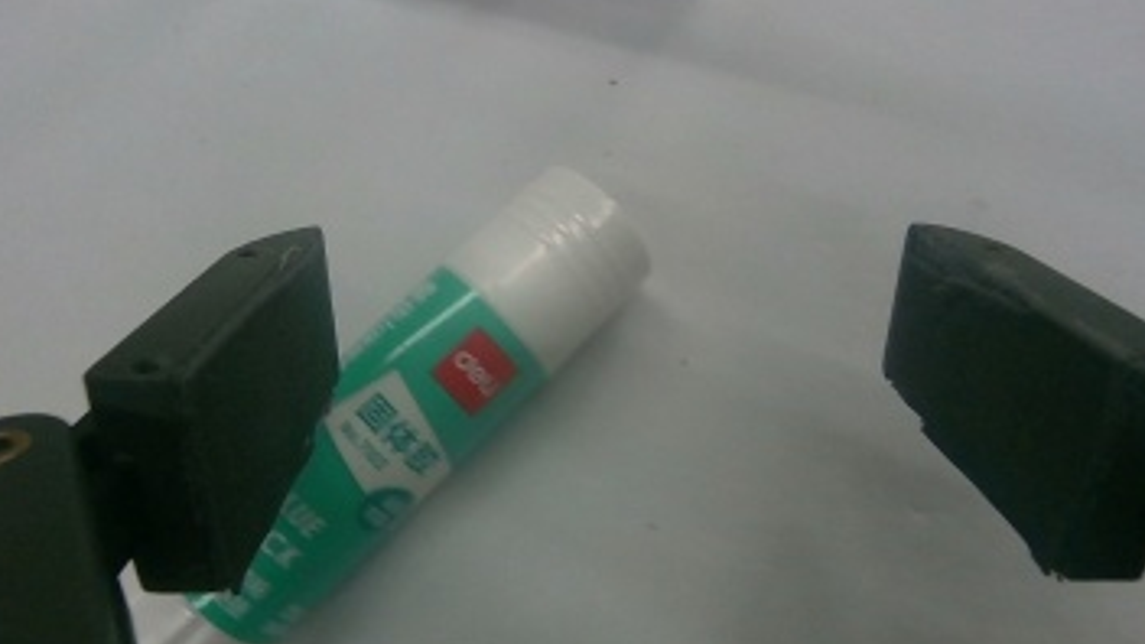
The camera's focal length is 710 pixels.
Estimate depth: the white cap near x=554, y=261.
11.1 centimeters, roughly.

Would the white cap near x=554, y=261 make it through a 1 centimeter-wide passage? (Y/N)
N

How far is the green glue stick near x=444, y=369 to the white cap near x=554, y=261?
Roughly 2.4 centimeters in a straight line.

